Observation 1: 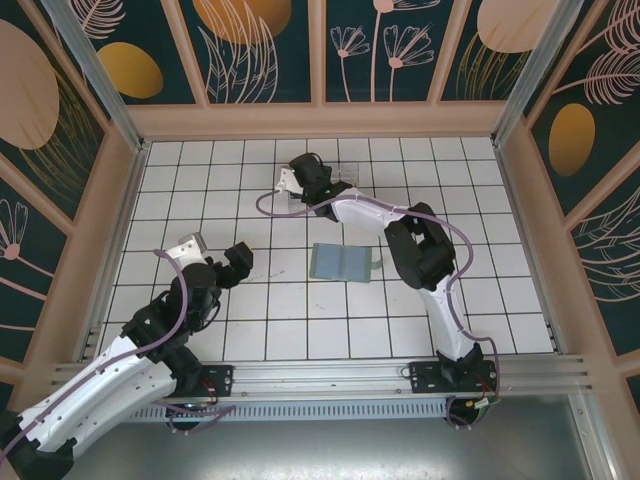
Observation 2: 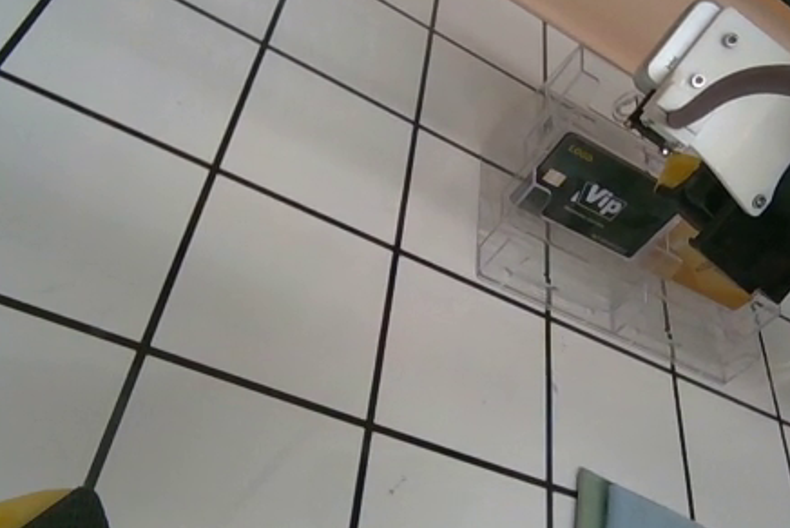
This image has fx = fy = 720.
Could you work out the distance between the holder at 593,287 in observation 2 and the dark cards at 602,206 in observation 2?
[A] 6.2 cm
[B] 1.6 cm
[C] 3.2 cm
[A] 6.2 cm
